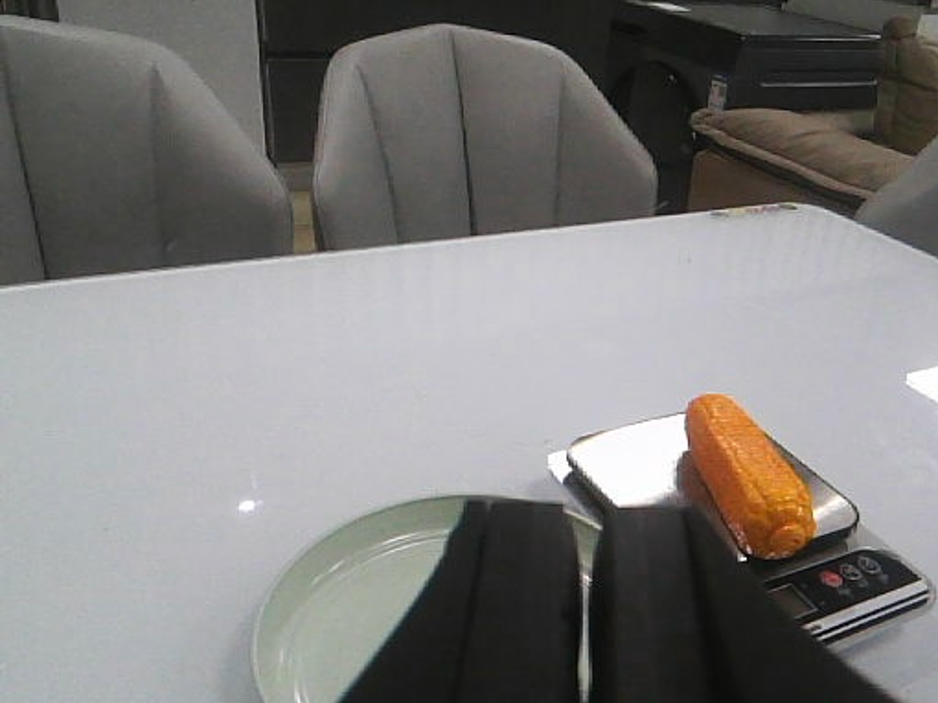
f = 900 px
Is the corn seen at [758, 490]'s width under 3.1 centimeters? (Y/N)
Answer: N
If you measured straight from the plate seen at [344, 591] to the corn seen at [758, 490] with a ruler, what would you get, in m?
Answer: Roughly 0.222 meters.
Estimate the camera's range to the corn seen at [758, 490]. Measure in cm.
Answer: 47.7 centimeters.
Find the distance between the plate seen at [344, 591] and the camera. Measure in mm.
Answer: 468 millimeters from the camera.
